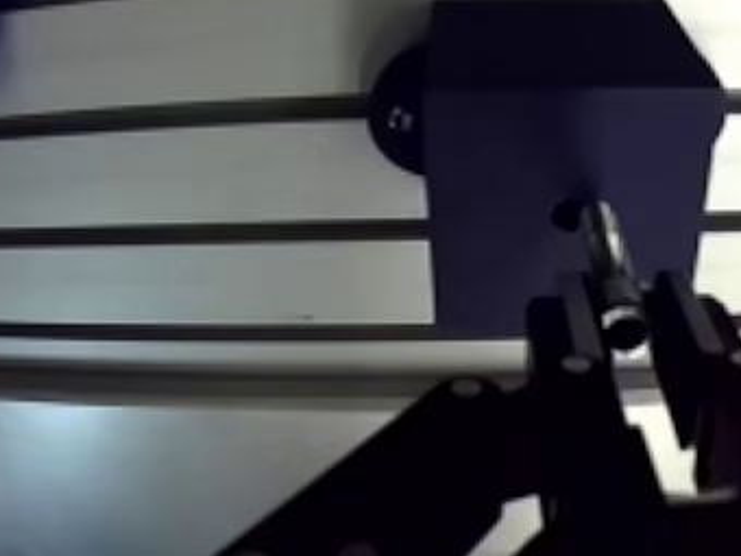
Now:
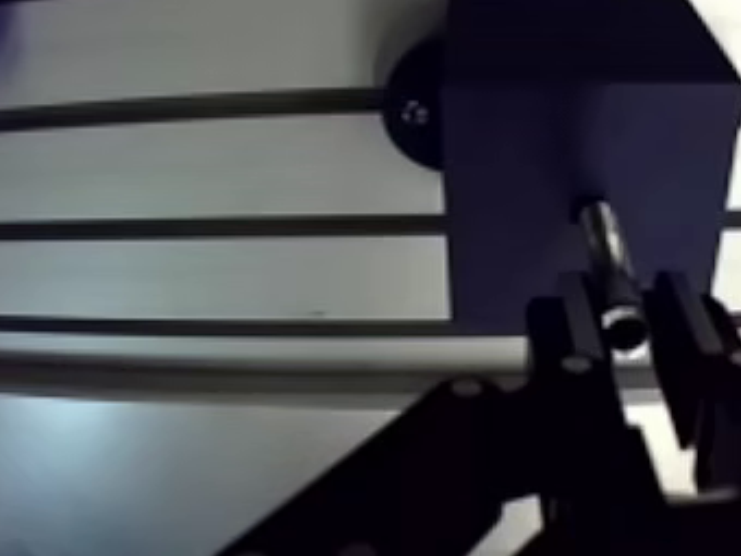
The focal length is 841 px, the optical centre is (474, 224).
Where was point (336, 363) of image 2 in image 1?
[326, 366]
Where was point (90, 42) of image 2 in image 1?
[81, 51]
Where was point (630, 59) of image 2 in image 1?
[610, 65]
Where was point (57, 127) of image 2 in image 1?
[50, 135]
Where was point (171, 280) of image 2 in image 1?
[162, 285]
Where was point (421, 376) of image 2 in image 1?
[412, 379]
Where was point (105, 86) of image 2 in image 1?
[97, 94]
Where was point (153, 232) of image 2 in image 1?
[144, 238]
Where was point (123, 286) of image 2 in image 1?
[115, 292]
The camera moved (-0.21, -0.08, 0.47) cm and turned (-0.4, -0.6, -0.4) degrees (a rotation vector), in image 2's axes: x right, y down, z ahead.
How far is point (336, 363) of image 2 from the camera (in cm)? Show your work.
Same point in image 1: (326, 366)
Lens distortion: small
With the camera's turn undone = (326, 366) rotated by (0.4, 0.6, 0.4) degrees = (334, 359)
Disparity in y = 359 - 363 = -4 px, too small to triangulate
Depth by eye ≈ 34.2 cm
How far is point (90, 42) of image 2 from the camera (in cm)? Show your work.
Same point in image 1: (81, 51)
Lens distortion: too large to triangulate
Depth by eye ≈ 25.9 cm
